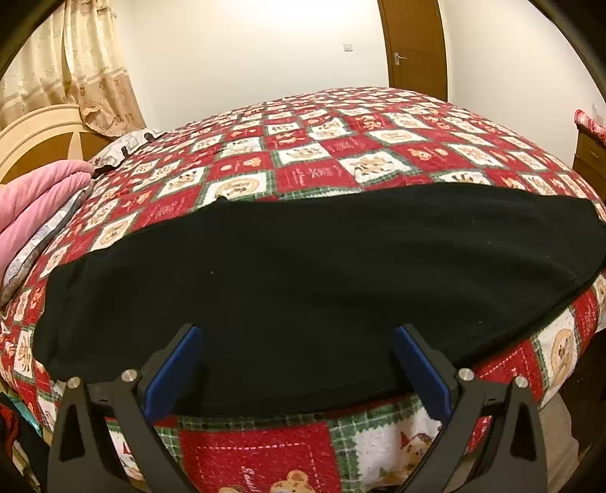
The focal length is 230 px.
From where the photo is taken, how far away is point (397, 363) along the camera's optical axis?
0.104 meters

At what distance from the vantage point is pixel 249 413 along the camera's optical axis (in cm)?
10.2

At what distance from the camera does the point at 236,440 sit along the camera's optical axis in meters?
0.099

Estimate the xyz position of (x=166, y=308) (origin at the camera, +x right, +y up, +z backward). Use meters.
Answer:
(-0.088, -0.033, -0.137)

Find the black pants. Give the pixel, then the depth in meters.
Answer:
[303,281], 0.140 meters

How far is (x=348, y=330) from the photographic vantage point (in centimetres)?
11.8

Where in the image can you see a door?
(415, 46)

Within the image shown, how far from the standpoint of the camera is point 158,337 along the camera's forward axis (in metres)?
0.124

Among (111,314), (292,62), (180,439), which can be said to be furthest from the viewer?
(292,62)

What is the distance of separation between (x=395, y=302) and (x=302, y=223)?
0.087 m

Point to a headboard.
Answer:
(42, 133)

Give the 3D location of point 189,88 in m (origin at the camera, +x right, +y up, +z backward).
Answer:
(-1.007, 1.605, -1.572)

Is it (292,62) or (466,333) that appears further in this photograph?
(292,62)

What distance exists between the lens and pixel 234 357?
11.6 centimetres

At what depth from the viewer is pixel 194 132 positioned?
2.364ft

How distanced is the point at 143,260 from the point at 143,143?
1196 mm

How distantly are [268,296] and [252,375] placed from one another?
4.7 centimetres

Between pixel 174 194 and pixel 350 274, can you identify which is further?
pixel 174 194

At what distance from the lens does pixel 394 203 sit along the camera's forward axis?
17.7cm

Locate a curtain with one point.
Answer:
(72, 65)

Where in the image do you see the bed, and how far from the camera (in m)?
[341,152], 0.313 m
